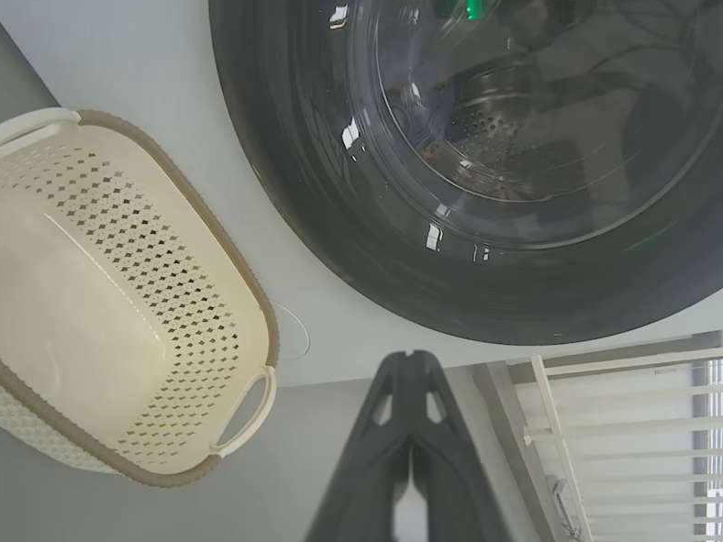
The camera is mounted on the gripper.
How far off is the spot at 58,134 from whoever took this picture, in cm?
about 35 cm
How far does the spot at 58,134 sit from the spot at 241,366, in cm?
about 26 cm
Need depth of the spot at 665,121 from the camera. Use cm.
about 31 cm
